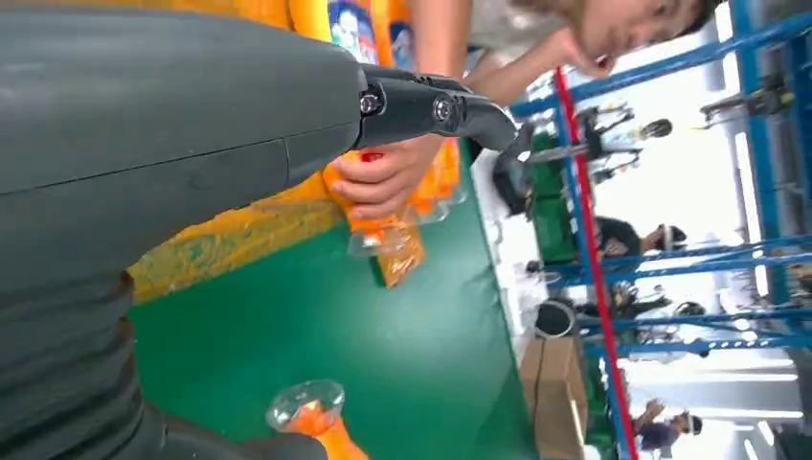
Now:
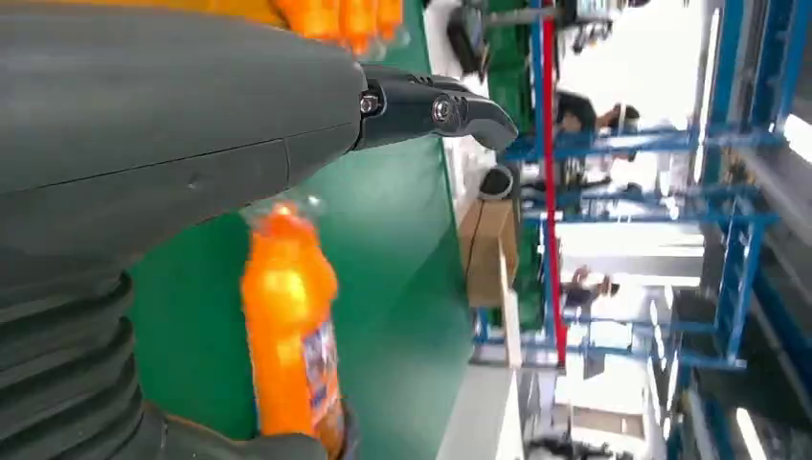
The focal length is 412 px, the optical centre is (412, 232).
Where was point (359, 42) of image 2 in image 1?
[424, 206]
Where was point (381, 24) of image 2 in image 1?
[441, 188]
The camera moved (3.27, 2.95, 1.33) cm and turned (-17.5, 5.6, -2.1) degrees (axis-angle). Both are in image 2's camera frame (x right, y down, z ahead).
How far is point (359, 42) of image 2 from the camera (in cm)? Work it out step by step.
In image 1: (424, 206)
Lens distortion: small
Corrected for the turn = (424, 206) rotated by (17.5, -5.6, 2.1) degrees = (386, 72)
Disparity in y = 72 - 42 = 30 px
Pixels from centre = 72 - 232 = -160 px
Depth = (focal length * move down - pixels from centre * move ahead) / disparity = (412 * 2.95 - (-160) * 1.33) / 30 = (1215.4 - (-212.8)) / 30 = 1428.2 / 30 = 47.6 cm
